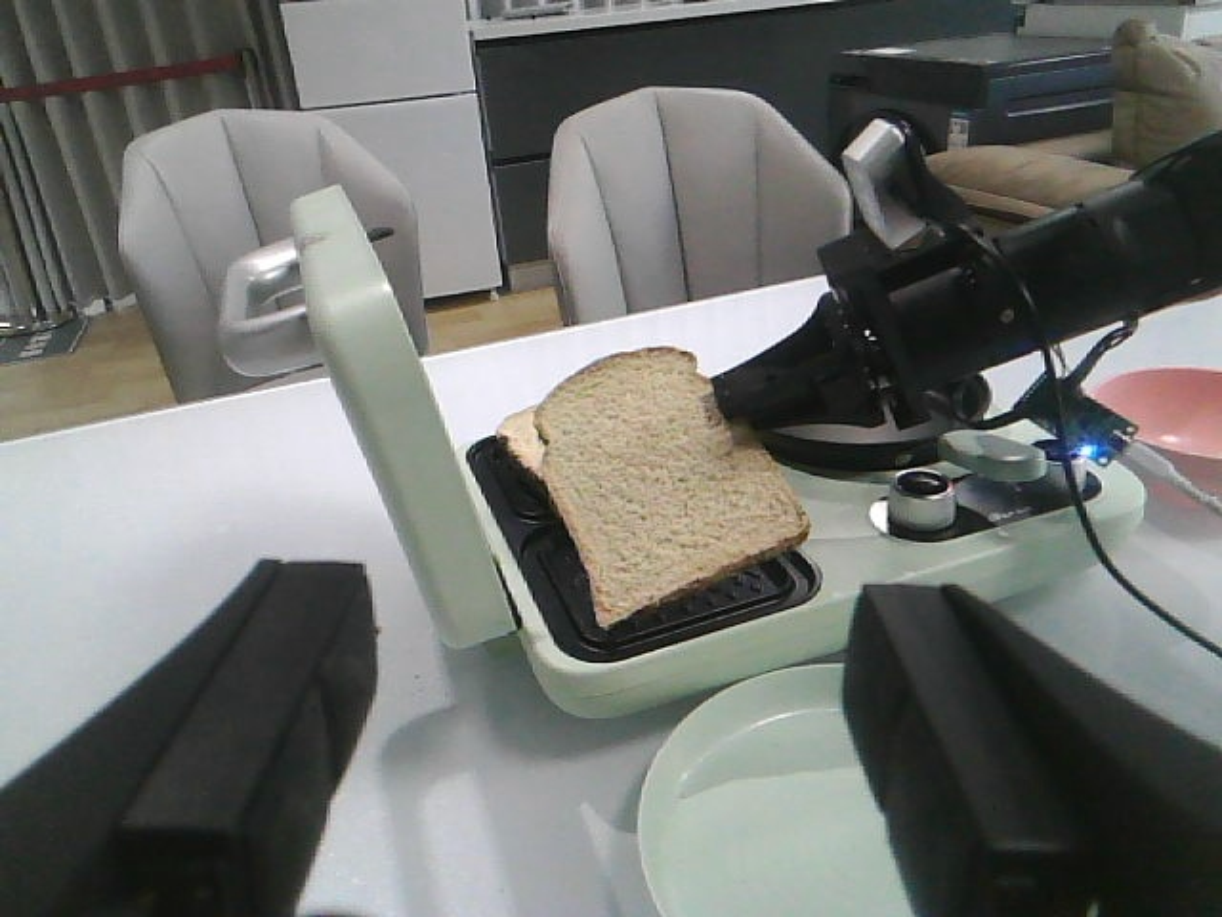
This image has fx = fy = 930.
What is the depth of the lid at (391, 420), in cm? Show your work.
Real size ~ 3.1 cm
Edges: (356, 435), (435, 402)
Size in pixels = sqrt((435 - 356)**2 + (435 - 402)**2) = 86 px
Distance = focal length * real size / size in pixels = 930 * 3.1 / 86 = 33.5 cm
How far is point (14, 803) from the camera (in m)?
0.07
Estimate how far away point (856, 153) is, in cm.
43.4
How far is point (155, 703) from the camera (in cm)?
8.0
